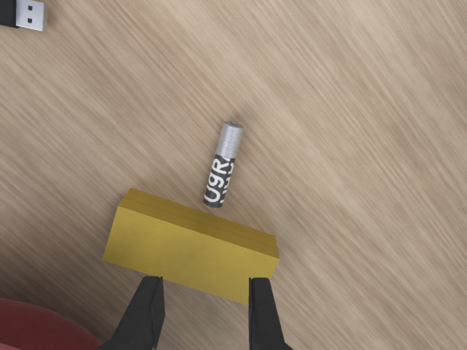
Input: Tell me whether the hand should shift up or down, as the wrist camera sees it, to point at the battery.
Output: up
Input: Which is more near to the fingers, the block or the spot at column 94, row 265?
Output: block
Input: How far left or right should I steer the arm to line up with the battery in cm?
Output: 0.2 right
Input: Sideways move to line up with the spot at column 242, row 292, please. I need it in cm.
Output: 1.2 right
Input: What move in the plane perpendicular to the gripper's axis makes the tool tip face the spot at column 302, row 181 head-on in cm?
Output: 4.3 right and 0.4 up
